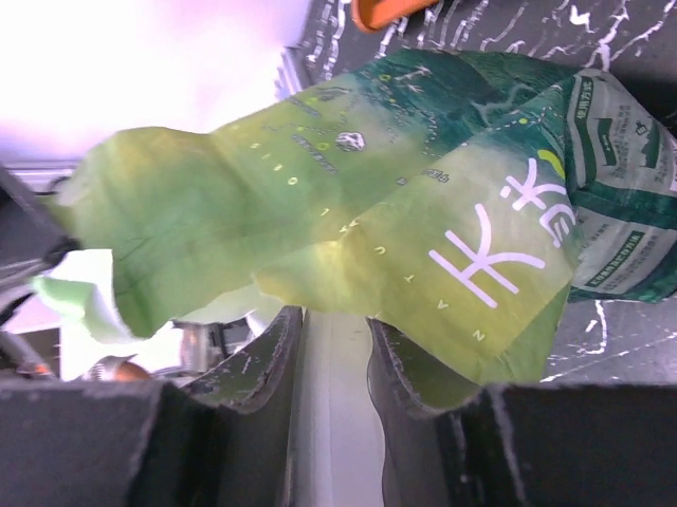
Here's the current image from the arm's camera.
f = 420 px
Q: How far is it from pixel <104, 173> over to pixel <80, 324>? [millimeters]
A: About 84 millimetres.
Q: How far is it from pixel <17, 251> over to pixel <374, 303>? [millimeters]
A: About 138 millimetres.
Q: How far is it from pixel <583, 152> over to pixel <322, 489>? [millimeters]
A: About 176 millimetres.
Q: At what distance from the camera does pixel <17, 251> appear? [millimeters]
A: Roughly 154 millimetres.
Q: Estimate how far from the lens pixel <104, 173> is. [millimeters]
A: It's 183 millimetres away.
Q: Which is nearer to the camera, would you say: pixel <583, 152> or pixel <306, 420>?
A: That's pixel <306, 420>.
